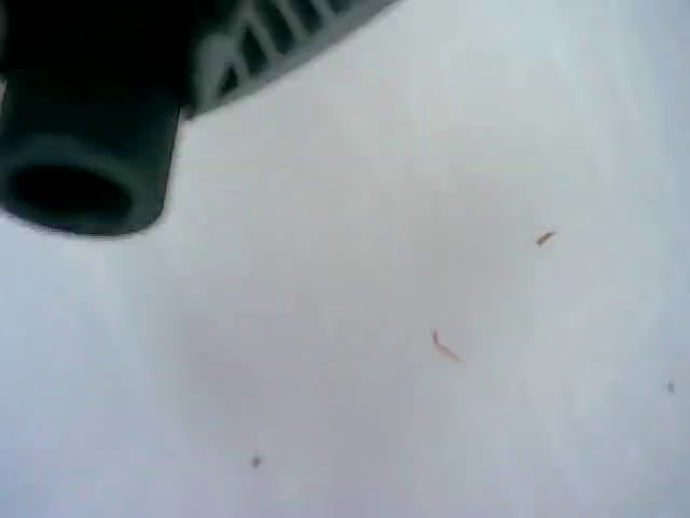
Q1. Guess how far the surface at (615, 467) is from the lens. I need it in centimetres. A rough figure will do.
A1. ~21 cm

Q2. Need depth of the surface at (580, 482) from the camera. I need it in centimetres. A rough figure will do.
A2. ~22 cm

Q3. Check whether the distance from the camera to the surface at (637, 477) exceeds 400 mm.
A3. no

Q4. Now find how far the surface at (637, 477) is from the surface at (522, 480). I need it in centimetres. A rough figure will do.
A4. ~5 cm

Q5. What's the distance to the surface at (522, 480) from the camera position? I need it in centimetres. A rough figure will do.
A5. ~23 cm

